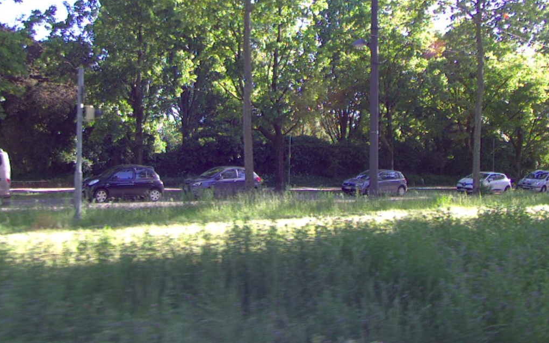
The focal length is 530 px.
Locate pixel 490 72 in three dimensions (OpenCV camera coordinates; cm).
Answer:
(1392, -625, 3664)

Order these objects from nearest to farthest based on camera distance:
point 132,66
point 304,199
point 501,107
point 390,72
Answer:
point 304,199, point 132,66, point 390,72, point 501,107

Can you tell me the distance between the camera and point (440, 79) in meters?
34.0

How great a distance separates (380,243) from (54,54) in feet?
82.4

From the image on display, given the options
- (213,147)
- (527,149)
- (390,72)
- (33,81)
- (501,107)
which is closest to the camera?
(33,81)

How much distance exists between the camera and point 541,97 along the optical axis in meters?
45.7

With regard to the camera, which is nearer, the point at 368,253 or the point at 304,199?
the point at 368,253

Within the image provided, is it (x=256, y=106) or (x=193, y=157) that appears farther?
(x=193, y=157)

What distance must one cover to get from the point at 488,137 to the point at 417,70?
870 inches

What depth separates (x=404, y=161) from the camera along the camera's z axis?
163ft

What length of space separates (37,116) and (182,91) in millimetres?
10274

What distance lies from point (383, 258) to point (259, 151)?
3355 centimetres

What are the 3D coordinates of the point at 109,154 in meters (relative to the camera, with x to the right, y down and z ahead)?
(-10.37, -1.00, 32.10)

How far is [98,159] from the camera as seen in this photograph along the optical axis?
31.6 metres

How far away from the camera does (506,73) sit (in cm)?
3676

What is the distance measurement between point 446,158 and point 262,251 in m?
53.6

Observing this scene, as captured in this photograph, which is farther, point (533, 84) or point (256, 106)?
point (533, 84)

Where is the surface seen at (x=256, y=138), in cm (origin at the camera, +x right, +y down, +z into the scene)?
(-137, -232, 3852)

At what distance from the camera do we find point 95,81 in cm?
2632

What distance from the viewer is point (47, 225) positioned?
10.4 metres

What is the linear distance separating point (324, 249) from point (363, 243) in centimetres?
41

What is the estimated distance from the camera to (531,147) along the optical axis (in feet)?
193

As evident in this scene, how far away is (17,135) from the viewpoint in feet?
99.2
